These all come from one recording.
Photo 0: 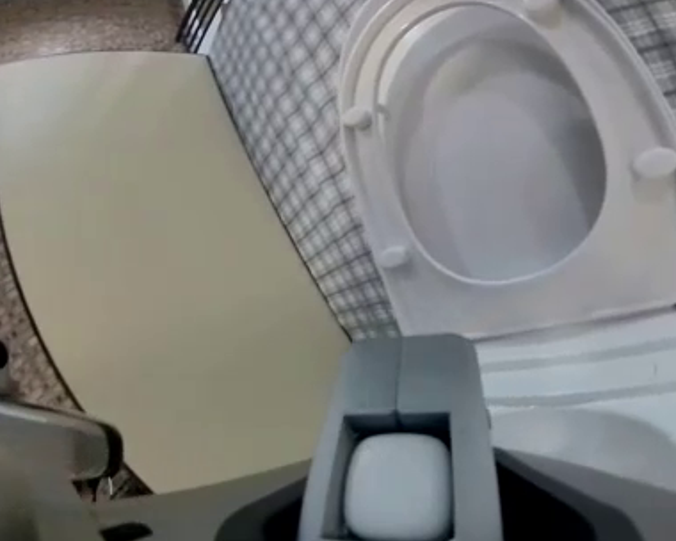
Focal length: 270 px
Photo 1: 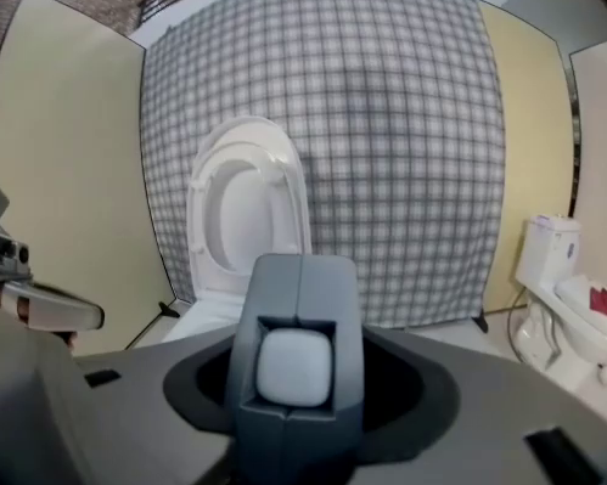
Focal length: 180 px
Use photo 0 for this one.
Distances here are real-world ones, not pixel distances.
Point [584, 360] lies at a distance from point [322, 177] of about 81.5 cm.
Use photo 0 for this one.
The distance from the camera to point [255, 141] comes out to 107.6 cm.
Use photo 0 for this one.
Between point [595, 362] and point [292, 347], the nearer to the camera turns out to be point [595, 362].
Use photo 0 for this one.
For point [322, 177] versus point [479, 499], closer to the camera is point [479, 499].
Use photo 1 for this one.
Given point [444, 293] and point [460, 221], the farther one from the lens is point [444, 293].
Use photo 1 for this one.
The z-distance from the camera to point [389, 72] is 47.8 cm.
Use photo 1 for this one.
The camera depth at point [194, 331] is 44.8 cm.
